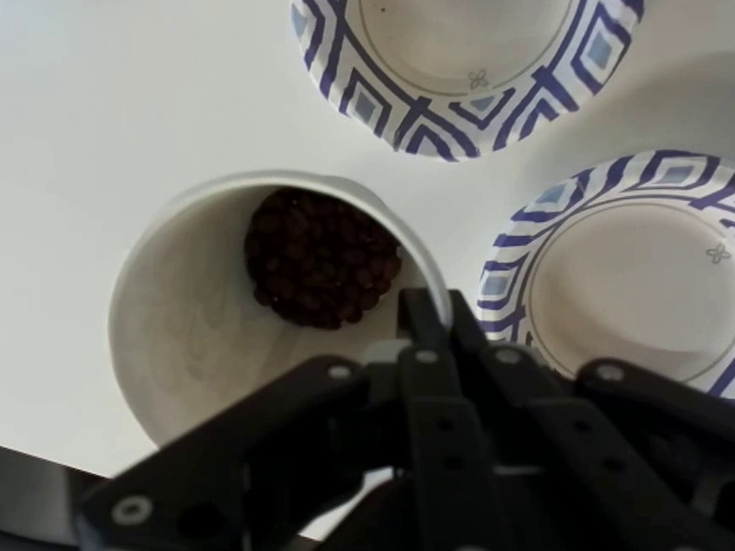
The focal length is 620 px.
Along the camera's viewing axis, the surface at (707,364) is 13 inches out.
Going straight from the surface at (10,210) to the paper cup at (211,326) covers 11 inches.
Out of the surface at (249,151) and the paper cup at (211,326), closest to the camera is the paper cup at (211,326).
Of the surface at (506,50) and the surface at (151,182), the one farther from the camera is the surface at (151,182).
